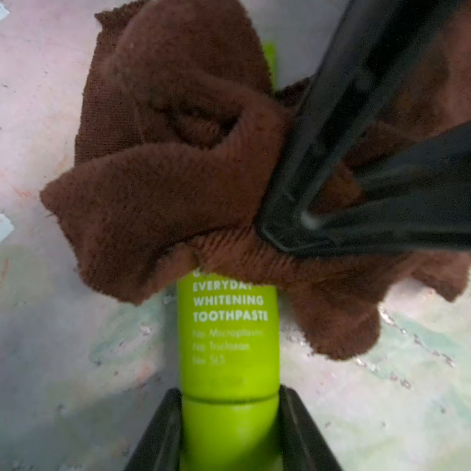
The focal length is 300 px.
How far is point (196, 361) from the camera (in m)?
0.083
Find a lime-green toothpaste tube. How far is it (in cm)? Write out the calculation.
Pixel: (226, 310)
Edges: (180, 372), (278, 370)
Apparent span = sqrt((278 - 180)^2 + (372 - 370)^2) = 98 px
Real span: about 2.8 cm
Distance = focal length * real span / apparent span = 300 * 2.8 / 98 = 8.6 cm
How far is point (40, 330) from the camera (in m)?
0.101
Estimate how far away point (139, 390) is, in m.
0.098
